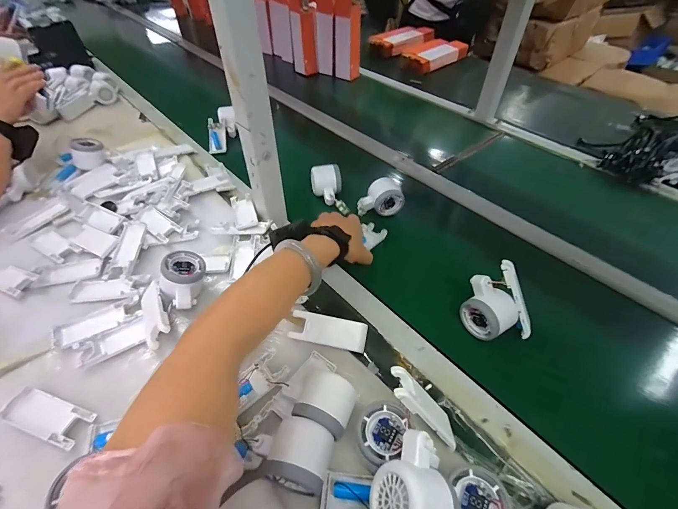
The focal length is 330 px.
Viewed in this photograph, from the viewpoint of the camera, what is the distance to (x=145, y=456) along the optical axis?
18.3 centimetres

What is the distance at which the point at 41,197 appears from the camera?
63.1 cm

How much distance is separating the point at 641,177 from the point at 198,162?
3.155 feet

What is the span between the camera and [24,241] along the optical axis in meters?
0.562

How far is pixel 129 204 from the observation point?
2.002 ft

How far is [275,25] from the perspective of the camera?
118.6 cm

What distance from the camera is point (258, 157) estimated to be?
0.506 metres

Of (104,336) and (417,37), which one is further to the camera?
(417,37)

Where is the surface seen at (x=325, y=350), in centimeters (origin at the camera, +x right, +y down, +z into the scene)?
(-1.8, 12.6, 43.3)

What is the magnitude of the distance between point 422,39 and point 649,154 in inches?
35.55

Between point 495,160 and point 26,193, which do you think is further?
point 495,160

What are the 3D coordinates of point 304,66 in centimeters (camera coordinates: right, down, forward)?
(-11.5, -63.7, 111.7)

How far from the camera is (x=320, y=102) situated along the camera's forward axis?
3.990ft

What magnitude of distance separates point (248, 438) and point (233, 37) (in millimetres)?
454

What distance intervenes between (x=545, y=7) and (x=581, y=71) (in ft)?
1.148

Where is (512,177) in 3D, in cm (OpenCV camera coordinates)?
(40.4, -17.9, 76.7)

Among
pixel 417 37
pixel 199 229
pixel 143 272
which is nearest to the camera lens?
pixel 143 272

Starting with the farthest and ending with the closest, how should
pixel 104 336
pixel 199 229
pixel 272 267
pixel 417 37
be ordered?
pixel 417 37, pixel 199 229, pixel 104 336, pixel 272 267

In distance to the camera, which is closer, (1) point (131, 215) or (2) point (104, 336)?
(2) point (104, 336)

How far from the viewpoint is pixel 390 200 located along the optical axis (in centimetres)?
63.2

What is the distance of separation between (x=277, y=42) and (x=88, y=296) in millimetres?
1140

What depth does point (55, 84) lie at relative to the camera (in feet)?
3.102

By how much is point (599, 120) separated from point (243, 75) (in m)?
1.137
